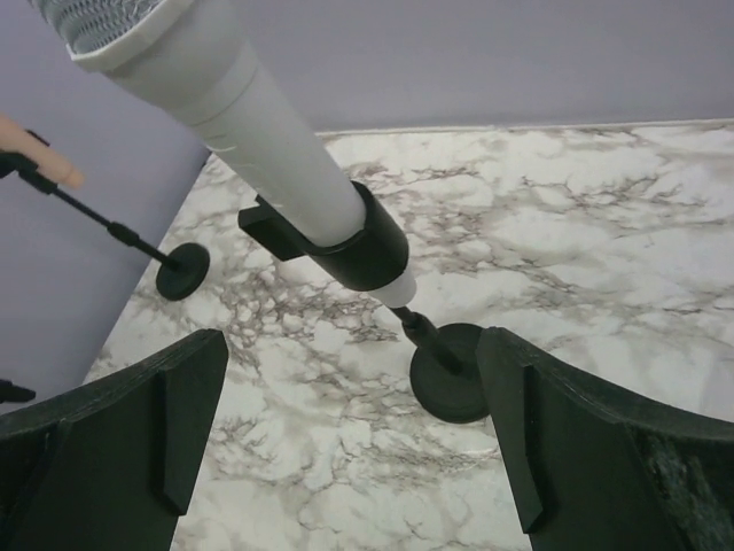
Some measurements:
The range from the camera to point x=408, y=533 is 44.5 centimeters.
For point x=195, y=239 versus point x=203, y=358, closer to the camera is point x=203, y=358.
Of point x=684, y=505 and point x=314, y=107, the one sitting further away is point x=314, y=107.
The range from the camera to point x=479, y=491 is 43.5 centimeters.
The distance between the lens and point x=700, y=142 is 49.9 centimeters.
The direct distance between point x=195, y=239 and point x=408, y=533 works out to 60.5 centimeters.
